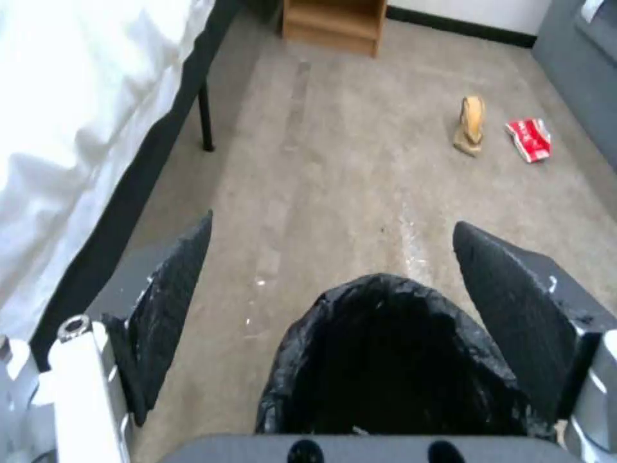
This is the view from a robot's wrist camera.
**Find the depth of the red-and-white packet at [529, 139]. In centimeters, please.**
107.2cm

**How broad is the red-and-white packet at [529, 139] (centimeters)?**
12.4cm

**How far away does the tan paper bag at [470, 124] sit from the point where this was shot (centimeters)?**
99.7cm

